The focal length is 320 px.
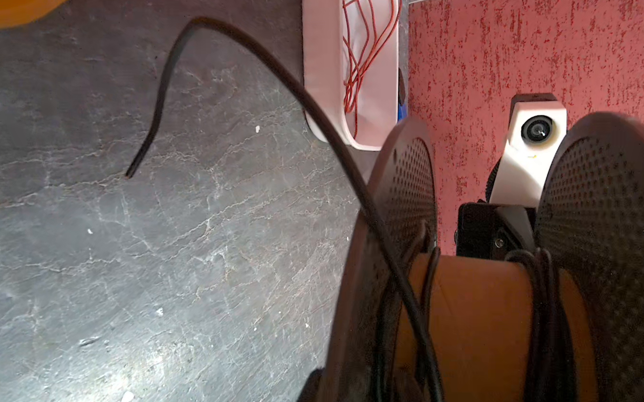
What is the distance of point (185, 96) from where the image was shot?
0.288 metres

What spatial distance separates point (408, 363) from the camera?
92 mm

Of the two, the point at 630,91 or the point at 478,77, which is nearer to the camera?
the point at 630,91

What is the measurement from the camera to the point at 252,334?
362mm

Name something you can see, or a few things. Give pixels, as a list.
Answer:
- tan hub (478,314)
- cable (283,80)

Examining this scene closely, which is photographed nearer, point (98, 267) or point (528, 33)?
point (98, 267)

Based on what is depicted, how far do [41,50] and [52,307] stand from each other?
0.146 m

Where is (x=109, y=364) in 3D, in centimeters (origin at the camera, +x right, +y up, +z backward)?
(-14.9, -11.0, -25.3)

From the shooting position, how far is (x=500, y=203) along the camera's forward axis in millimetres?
234

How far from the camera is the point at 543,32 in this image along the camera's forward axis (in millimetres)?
591

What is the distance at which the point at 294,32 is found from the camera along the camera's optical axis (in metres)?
0.393

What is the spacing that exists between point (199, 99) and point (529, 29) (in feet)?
2.127

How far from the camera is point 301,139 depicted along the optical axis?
1.354 feet

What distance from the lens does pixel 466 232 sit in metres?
0.250

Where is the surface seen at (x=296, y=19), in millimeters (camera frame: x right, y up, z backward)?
(-28, 202, -396)

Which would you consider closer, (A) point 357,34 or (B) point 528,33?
(A) point 357,34

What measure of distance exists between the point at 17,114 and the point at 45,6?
76mm

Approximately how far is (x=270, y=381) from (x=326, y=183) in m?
0.240
